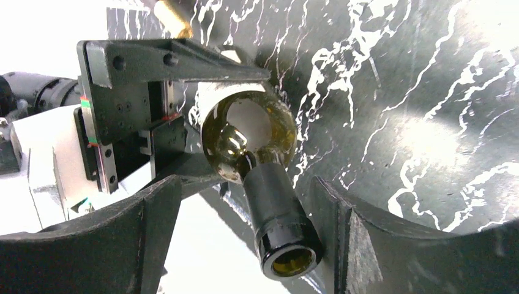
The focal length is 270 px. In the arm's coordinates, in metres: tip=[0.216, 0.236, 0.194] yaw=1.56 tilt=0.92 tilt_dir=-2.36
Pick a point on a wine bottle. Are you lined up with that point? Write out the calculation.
Wine bottle: pixel (247, 131)
Spot straight below the gripper: (249, 179)
Gap right in the image ~ -0.025 m
Gap up in the image ~ 0.021 m
Image right, in the arm's axes = (cos(yaw), sin(yaw)) = (cos(1.56), sin(1.56)) = (0.011, 1.000)
Image up, in the arm's axes = (-sin(yaw), cos(yaw)) = (-1.000, 0.011)
Move = gap right * image right + gap up * image up = -0.025 * (0.011, 1.000) + 0.021 * (-1.000, 0.011) = (-0.021, -0.025) m
Goal = tip + move = (0.216, 0.236) + (-0.021, -0.025) = (0.195, 0.211) m
Distance to move = sqrt((-0.021)**2 + (-0.025)**2) = 0.033 m
Lined up (within 0.02 m)? 0.033 >= 0.02, so no
